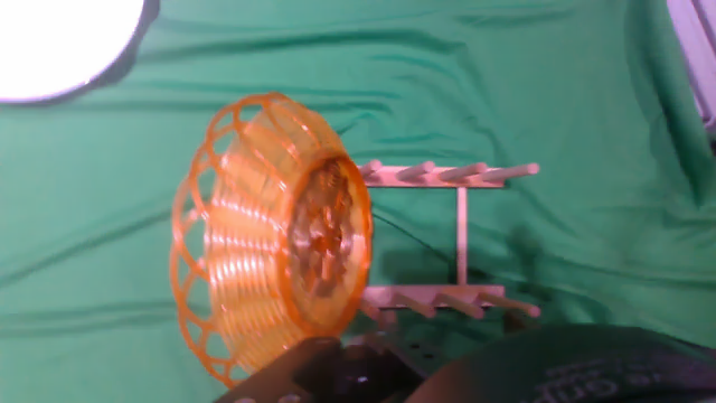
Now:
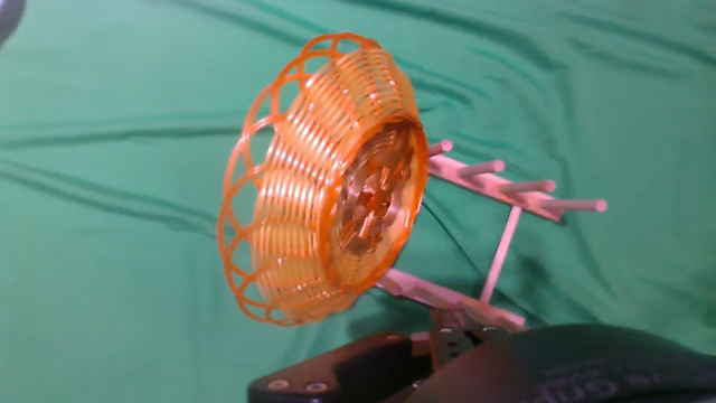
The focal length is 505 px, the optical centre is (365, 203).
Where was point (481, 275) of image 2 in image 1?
[451, 260]
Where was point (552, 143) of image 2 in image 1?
[473, 118]
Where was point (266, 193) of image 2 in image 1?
[217, 281]
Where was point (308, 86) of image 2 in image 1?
[223, 166]
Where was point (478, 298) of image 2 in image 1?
[455, 282]
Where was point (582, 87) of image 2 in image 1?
[483, 58]
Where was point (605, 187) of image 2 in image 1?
[534, 141]
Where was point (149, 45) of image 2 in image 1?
[62, 160]
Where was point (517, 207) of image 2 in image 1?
[462, 188]
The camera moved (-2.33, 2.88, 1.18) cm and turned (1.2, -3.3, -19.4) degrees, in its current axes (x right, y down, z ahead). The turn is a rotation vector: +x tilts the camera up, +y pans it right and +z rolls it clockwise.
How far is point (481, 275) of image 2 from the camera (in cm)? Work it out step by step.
Match in image 1: (451, 260)
Lens distortion: small
Corrected for the turn = (451, 260) rotated by (-1.2, 3.3, 19.4) degrees = (455, 302)
Parallax in y = 302 - 275 = 27 px
Pixels from centre = 302 - 203 = 99 px
Depth = (focal length * move down - pixels from centre * move ahead) / parallax = (505 * 2.88 - 99 * 1.18) / 27 = (1454.4 - 116.82) / 27 = 1337.58 / 27 = 49.5 cm
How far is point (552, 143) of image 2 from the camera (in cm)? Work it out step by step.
Match in image 1: (473, 118)
Lens distortion: small
Corrected for the turn = (473, 118) rotated by (-1.2, 3.3, 19.4) degrees = (524, 173)
Parallax in y = 173 - 143 = 30 px
Pixels from centre = 173 - 203 = -30 px
Depth = (focal length * move down - pixels from centre * move ahead) / parallax = (505 * 2.88 - (-30) * 1.18) / 30 = (1454.4 - (-35.4)) / 30 = 1489.8 / 30 = 49.7 cm
